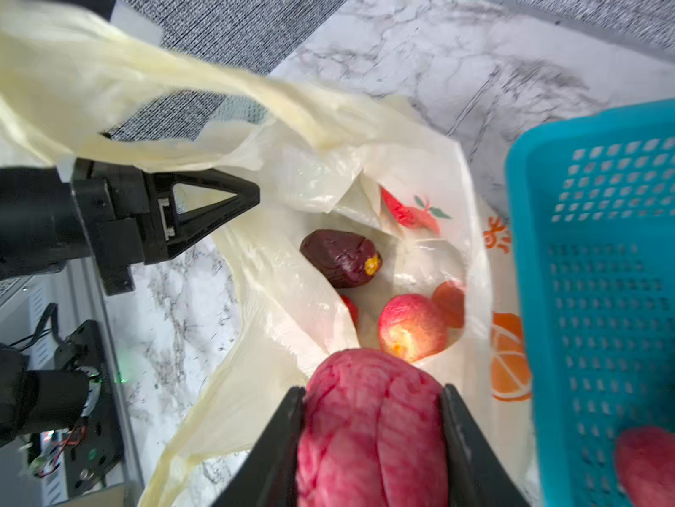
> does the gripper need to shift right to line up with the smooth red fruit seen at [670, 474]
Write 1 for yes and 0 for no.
1
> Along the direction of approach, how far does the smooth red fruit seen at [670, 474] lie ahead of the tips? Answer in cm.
3.0 cm
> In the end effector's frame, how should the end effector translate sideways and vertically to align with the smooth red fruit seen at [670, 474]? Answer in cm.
right: 16.9 cm and down: 9.1 cm
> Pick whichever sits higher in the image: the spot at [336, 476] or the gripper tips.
the gripper tips
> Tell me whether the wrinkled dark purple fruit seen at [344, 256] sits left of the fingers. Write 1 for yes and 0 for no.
1
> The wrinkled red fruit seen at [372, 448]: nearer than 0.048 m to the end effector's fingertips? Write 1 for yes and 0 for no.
1
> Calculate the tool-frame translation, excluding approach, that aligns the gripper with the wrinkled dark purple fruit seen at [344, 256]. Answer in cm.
left: 2.8 cm and down: 3.9 cm
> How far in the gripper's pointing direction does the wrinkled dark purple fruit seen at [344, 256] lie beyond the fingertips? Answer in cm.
17.7 cm
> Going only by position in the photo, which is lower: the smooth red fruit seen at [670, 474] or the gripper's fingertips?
the smooth red fruit seen at [670, 474]
